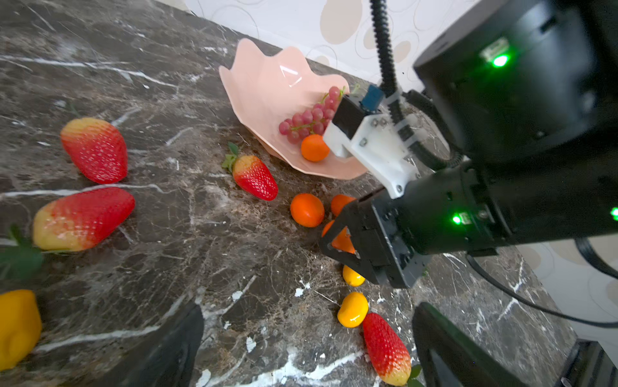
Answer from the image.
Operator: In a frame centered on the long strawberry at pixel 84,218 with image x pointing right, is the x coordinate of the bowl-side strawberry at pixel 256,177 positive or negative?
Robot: Positive
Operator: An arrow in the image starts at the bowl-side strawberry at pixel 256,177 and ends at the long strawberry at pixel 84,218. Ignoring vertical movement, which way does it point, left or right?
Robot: Left
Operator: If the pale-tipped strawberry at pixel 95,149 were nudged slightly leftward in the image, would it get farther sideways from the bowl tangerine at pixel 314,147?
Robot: Yes
